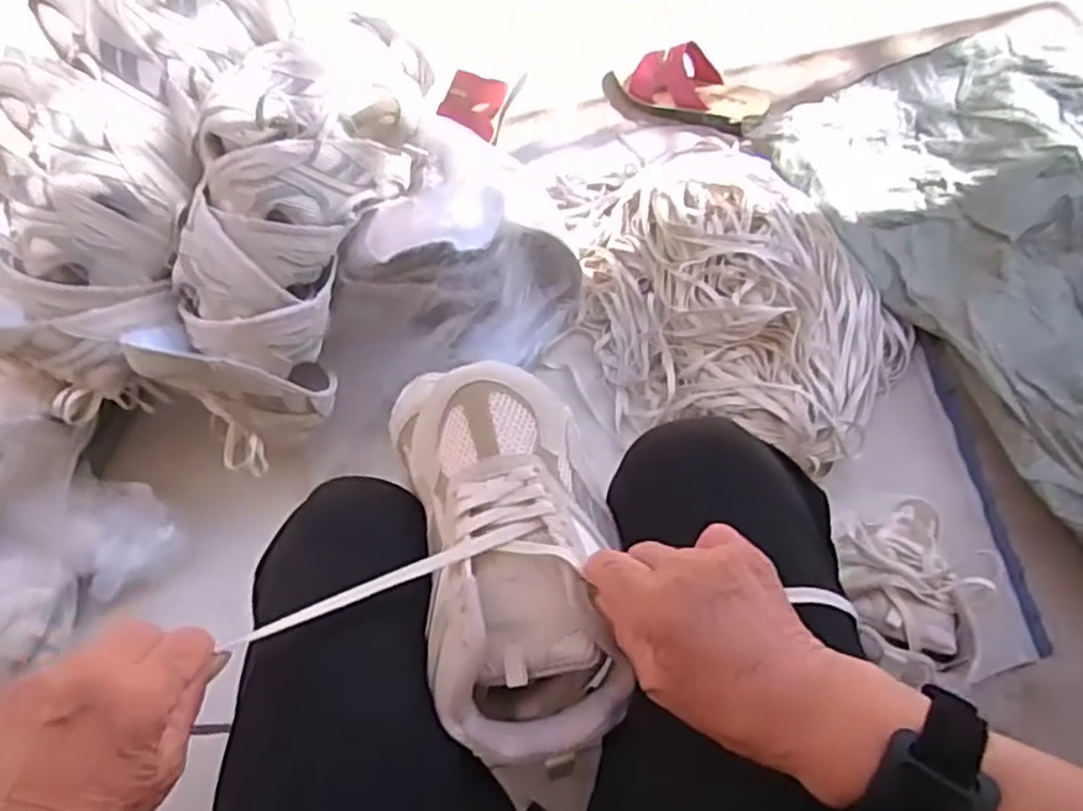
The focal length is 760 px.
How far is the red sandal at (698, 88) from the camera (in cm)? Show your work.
Edges: (609, 73), (768, 111)
Real size ~ 23.4 cm
Apparent size = sqrt((768 - 609)**2 + (111 - 73)**2) = 163 px
Depth = focal length * real size / apparent size = 760 * 23.4 / 163 = 109.1 cm
